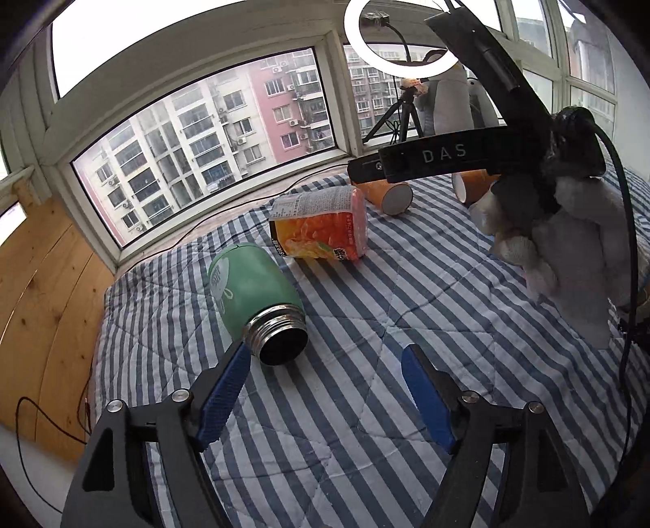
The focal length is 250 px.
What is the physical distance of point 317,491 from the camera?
0.135 meters

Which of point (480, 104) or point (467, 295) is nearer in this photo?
point (467, 295)

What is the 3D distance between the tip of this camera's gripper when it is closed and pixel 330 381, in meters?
0.090

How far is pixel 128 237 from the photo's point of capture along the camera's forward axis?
1.636ft

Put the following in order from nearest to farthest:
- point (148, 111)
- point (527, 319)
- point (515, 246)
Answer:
point (515, 246)
point (527, 319)
point (148, 111)

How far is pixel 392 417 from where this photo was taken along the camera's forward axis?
168mm

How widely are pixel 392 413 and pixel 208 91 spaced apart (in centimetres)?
64.2

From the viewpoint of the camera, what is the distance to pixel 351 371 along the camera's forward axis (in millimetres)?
205

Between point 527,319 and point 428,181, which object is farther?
point 428,181

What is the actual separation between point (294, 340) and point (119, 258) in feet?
1.953

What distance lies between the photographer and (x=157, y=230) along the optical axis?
517mm

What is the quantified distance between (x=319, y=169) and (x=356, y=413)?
1.772 feet

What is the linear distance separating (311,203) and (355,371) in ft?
0.570

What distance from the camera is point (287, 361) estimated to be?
0.215 m

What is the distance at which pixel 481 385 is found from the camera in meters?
0.165

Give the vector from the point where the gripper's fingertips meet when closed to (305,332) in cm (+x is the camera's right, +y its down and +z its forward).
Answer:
(-1.7, 1.1, 7.3)

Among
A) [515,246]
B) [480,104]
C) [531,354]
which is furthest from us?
[480,104]

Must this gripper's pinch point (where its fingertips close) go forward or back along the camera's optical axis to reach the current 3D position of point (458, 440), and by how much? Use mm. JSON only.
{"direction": "back", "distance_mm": 75}

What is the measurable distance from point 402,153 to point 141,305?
1.381 ft

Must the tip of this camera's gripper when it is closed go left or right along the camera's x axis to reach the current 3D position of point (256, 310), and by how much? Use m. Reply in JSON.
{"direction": "left", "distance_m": 0.055}

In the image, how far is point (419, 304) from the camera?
0.239m

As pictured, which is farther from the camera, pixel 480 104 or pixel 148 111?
pixel 480 104

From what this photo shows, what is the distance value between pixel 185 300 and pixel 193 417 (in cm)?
29.3

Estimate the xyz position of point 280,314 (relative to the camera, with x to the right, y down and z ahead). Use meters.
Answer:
(-0.036, 0.030, 0.196)

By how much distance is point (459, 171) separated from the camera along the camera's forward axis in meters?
0.111

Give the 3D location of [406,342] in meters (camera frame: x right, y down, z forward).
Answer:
(0.072, 0.059, 0.213)

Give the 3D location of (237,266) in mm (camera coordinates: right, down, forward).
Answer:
(-83, -10, 225)
